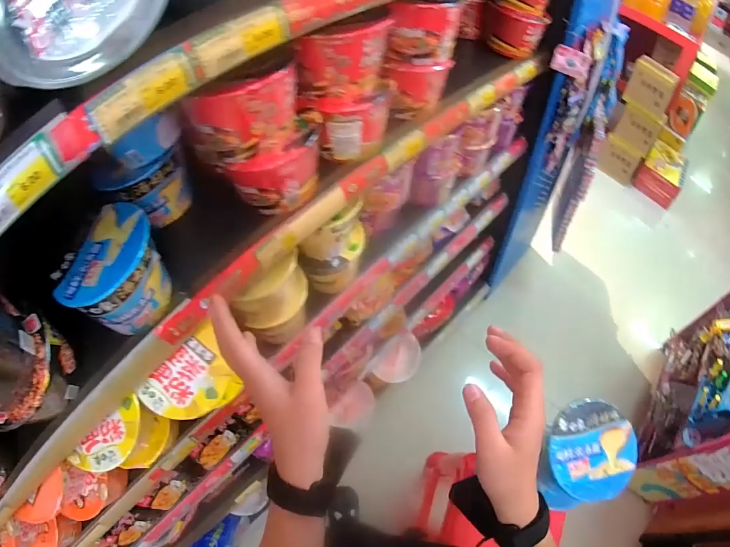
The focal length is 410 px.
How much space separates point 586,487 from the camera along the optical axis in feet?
1.311

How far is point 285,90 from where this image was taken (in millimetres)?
379

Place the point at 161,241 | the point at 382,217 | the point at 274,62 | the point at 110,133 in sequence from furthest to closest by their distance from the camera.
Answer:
the point at 382,217 > the point at 161,241 > the point at 274,62 > the point at 110,133

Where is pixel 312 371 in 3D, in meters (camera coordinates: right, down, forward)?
(-0.038, 0.070, 0.290)

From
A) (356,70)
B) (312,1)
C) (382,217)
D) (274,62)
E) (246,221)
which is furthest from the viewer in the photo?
(382,217)

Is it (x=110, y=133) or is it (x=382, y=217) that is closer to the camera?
(x=110, y=133)

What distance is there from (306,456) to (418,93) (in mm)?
498

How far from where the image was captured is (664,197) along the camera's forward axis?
188.0 cm

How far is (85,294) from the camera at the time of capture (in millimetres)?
347

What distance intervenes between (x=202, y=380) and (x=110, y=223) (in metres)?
0.221

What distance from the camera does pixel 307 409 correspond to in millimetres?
283

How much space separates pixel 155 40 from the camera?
9.92 inches

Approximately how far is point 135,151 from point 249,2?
0.240 meters

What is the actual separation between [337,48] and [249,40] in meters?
0.132

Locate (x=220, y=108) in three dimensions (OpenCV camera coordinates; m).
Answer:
(-0.137, -0.158, 0.352)

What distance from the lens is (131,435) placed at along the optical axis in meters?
0.426

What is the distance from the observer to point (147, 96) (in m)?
0.265

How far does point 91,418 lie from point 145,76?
403mm

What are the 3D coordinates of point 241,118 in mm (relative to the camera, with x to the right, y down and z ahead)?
(-119, -151, 365)

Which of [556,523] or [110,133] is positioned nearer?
[110,133]

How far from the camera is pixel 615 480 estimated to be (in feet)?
1.322

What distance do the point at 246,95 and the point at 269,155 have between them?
0.318ft
